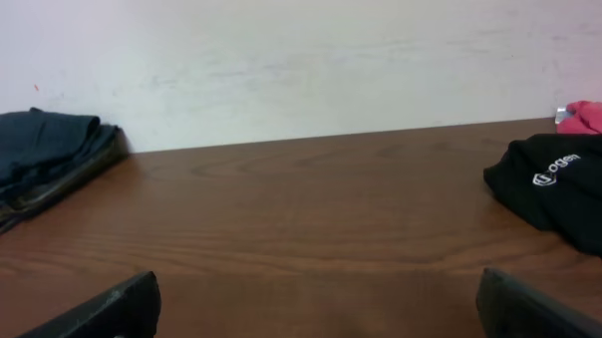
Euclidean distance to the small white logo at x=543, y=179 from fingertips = 34.6 centimetres
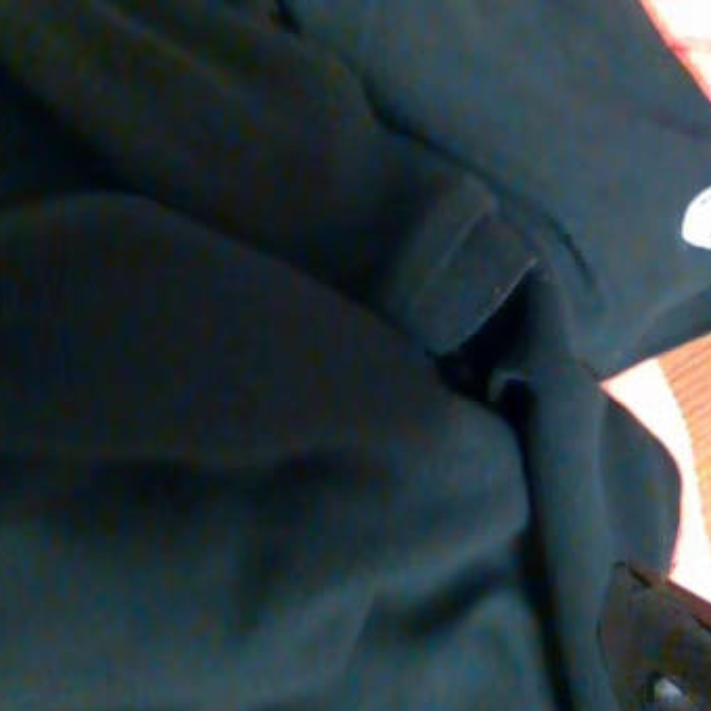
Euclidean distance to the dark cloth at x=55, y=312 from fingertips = 8.7 centimetres
